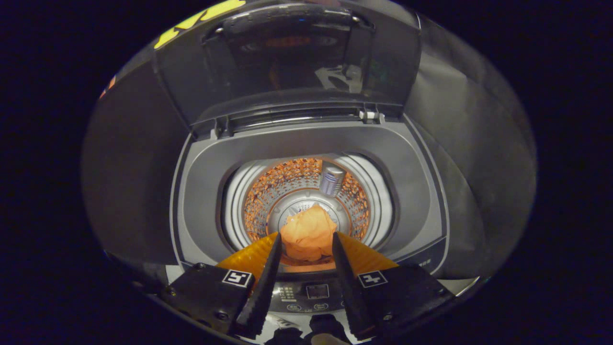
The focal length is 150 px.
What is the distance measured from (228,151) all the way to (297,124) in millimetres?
110

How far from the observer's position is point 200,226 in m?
0.161

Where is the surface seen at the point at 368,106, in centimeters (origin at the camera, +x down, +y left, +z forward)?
(-11.4, -8.6, 19.6)

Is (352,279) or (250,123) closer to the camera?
(352,279)

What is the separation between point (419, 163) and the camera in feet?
0.556

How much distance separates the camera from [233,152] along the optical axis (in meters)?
0.205

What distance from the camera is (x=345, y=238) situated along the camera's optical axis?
13.6cm

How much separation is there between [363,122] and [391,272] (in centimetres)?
19.8

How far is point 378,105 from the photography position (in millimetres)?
195

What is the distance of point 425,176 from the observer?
6.25 inches

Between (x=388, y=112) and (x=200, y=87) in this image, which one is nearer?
(x=200, y=87)

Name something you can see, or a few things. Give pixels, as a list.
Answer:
- control panel [306, 292]
- orange cloth [309, 232]
- washing machine [306, 138]
- lid [288, 57]
- drum [306, 191]

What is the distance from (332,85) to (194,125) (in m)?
0.220

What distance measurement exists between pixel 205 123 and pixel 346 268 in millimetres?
270

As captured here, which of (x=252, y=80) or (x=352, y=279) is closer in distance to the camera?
(x=352, y=279)

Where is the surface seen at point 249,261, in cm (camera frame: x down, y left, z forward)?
(7.6, 4.7, 9.2)

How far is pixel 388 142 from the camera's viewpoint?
0.659ft

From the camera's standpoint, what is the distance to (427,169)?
16.3 cm
